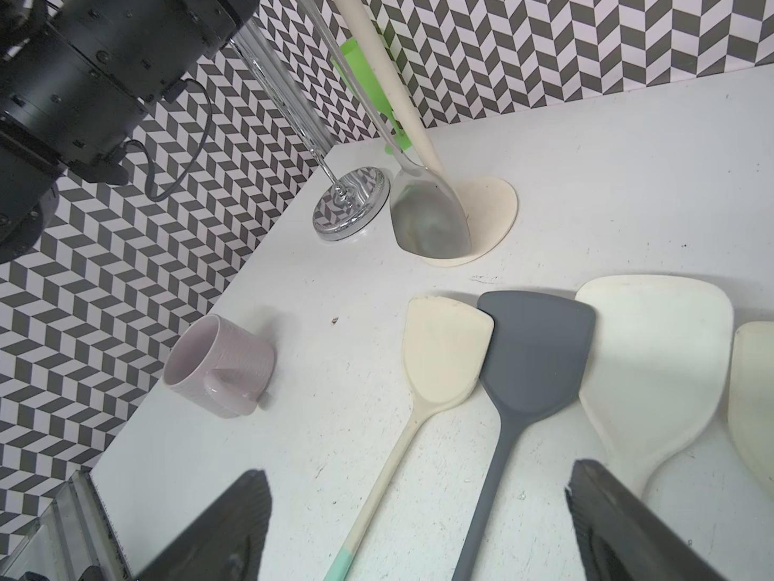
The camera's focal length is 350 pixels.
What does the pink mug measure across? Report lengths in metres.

0.129

